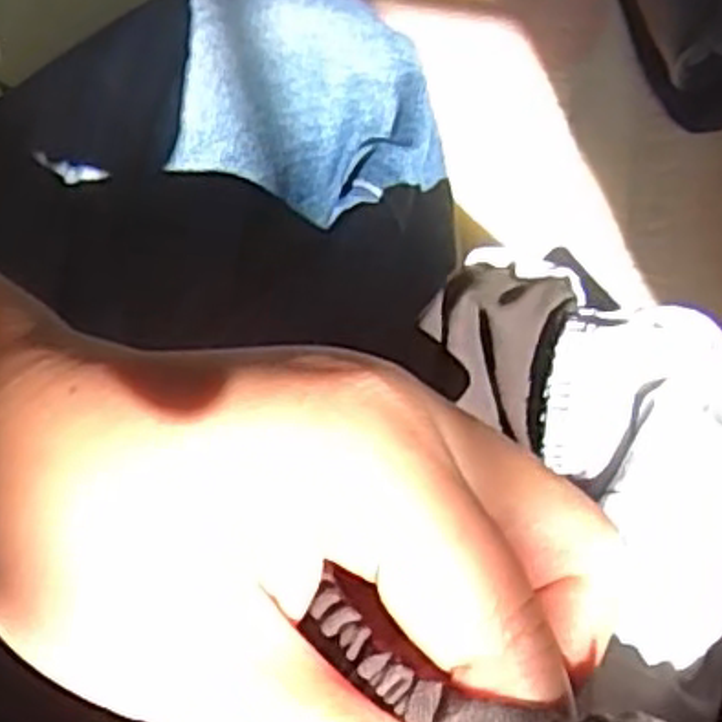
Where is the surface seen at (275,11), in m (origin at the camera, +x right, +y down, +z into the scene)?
(-0.029, -0.119, 0.359)

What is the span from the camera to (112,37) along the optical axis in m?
0.375

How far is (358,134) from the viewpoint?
352 millimetres

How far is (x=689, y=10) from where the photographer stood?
0.604 m

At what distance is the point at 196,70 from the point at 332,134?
1.93 inches

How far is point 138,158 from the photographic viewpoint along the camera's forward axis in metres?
0.344

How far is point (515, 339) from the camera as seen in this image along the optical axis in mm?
234

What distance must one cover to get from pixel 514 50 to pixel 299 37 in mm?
312

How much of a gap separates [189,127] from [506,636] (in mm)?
237

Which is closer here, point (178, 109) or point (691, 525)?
point (691, 525)

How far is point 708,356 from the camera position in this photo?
221 mm

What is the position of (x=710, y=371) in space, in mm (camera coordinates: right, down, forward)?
(74, 2, 221)

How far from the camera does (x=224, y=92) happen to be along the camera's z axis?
0.345 meters

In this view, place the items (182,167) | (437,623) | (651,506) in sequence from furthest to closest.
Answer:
(182,167)
(651,506)
(437,623)

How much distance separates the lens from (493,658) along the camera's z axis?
148 mm

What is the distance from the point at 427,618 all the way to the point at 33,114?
268 mm

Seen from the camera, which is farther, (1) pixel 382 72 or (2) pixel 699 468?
(1) pixel 382 72

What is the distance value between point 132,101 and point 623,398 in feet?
0.678

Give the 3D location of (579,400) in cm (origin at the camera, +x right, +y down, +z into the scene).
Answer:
(4.7, 0.9, 22.8)

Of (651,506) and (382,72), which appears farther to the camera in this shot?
(382,72)

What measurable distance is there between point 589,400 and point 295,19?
0.642 feet

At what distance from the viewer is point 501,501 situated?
0.535 ft

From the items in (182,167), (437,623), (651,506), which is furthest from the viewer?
(182,167)
